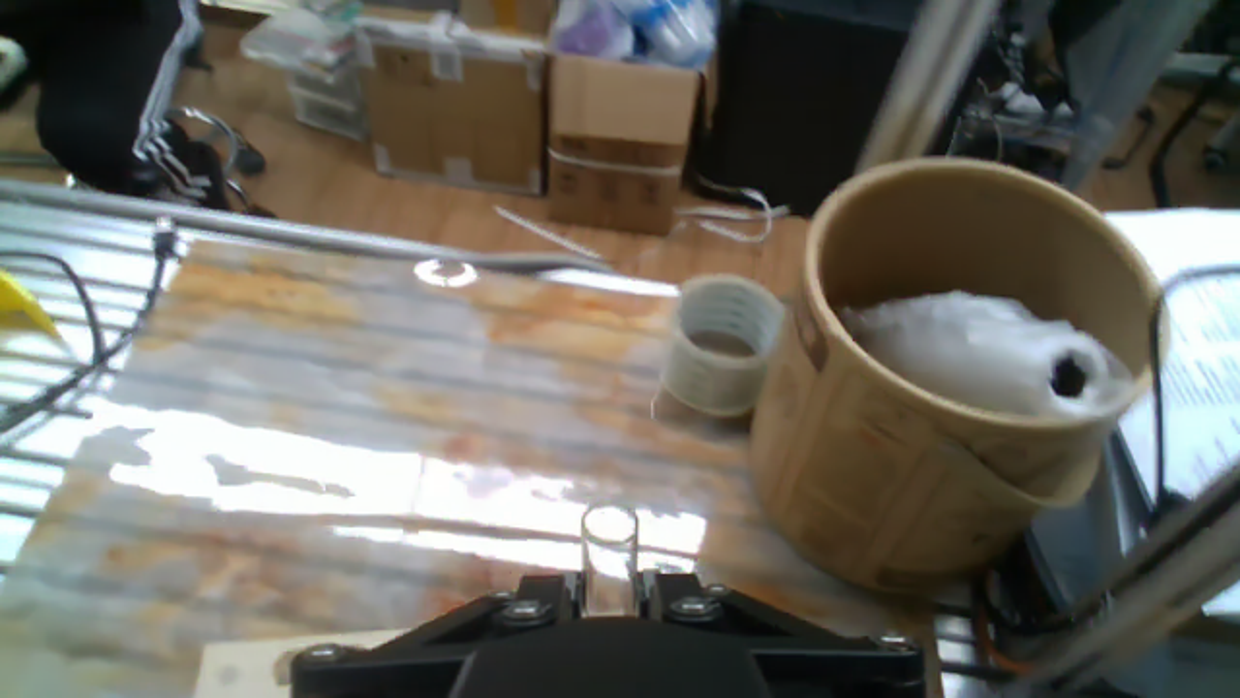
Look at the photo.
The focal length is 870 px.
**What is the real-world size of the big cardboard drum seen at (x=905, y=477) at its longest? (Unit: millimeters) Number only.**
277

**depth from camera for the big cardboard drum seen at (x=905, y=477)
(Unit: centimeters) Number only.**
48.8

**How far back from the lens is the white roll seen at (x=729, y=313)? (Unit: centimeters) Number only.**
70.2

